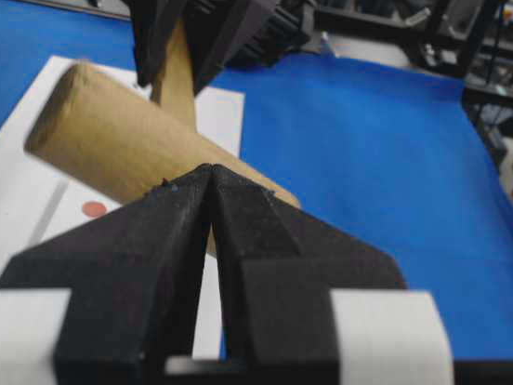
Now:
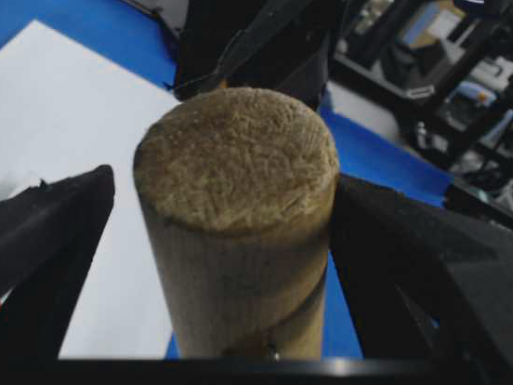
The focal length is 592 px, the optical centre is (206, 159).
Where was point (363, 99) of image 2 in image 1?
[365, 39]
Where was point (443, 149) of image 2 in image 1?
[453, 60]
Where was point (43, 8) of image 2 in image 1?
[56, 44]
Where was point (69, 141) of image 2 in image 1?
hidden
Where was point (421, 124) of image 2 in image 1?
[428, 46]
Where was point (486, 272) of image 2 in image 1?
on the gripper
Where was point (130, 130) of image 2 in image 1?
hidden
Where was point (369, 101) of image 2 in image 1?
[371, 40]
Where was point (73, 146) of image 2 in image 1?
hidden
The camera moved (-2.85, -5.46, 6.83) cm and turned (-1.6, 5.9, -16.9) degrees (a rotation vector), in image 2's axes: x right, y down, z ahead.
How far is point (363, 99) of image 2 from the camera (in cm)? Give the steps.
Match in image 1: (365, 39)
Lens distortion: small
With the camera's turn undone = (365, 39) rotated by (1.6, -5.9, 16.9) degrees = (332, 67)
Disparity in y = 67 - 99 = -32 px
Pixels from centre = 67 - 159 = -92 px
Depth = (focal length * move down - pixels from centre * move ahead) / disparity = (592 * (-5.46) - (-92) * 6.83) / (-32) = (-3232.32 - (-628.36)) / (-32) = -2603.96 / (-32) = 81.4 cm
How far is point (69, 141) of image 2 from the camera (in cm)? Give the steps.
Match in image 1: hidden, so can't triangulate
Depth: about 48.0 cm
